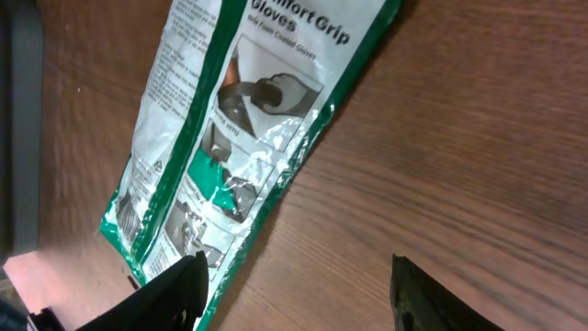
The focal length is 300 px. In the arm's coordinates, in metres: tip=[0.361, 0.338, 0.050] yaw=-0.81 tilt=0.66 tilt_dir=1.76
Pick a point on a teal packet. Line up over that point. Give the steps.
Teal packet: pixel (262, 59)
Where the gripper would land: (358, 228)
Error right in the image ≈ -0.043 m
Error up in the image ≈ 0.081 m
Image right, in the arm's axes = (cos(yaw), sin(yaw)) = (cos(-0.81), sin(-0.81)) = (0.689, -0.724)
Image up, in the arm's axes = (-sin(yaw), cos(yaw)) = (0.724, 0.689)
Move = error right * image right + error up * image up = -0.043 * (0.689, -0.724) + 0.081 * (0.724, 0.689) = (0.029, 0.087) m
Goal = tip + move = (0.361, 0.338) + (0.029, 0.087) = (0.390, 0.425) m
Distance to move = sqrt(0.029^2 + 0.087^2) = 0.092 m
Already lined up (within 0.02 m)? 0.092 >= 0.02, so no
